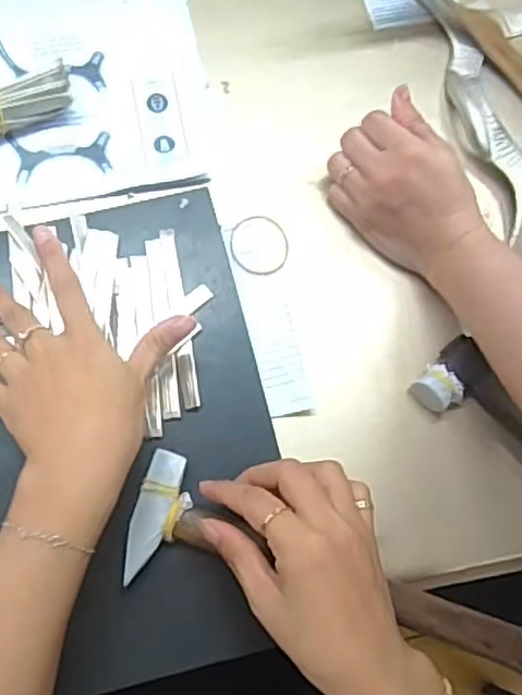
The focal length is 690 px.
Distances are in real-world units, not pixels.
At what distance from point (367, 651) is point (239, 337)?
0.681 feet

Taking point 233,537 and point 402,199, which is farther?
point 402,199

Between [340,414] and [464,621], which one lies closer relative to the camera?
[464,621]

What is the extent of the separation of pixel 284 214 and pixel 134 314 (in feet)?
0.455

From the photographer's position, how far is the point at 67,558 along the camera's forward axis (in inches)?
12.96

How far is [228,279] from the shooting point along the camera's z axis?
473mm

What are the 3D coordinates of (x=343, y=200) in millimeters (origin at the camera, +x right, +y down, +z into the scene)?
(56, -103, 507)

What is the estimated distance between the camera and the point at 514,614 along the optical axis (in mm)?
640

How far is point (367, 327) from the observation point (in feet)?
1.631

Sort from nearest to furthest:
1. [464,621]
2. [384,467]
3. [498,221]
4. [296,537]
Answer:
[296,537] < [464,621] < [384,467] < [498,221]

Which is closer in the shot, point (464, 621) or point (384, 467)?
point (464, 621)

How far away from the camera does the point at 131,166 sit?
1.648ft

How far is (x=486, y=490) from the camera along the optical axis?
19.22 inches

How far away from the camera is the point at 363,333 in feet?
1.627

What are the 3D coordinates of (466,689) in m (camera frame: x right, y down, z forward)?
(0.336, 0.567, 1.164)

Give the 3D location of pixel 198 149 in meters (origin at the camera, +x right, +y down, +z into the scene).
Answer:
(-0.048, -0.145, 0.515)

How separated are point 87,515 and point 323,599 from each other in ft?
0.413

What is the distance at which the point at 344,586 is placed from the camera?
35.0cm

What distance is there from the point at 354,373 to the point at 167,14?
30.7cm

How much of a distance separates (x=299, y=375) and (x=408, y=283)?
0.102 meters

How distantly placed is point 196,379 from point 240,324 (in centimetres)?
4.9

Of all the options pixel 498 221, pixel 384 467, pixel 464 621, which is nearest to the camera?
pixel 464 621

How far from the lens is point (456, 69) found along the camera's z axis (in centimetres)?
56.5
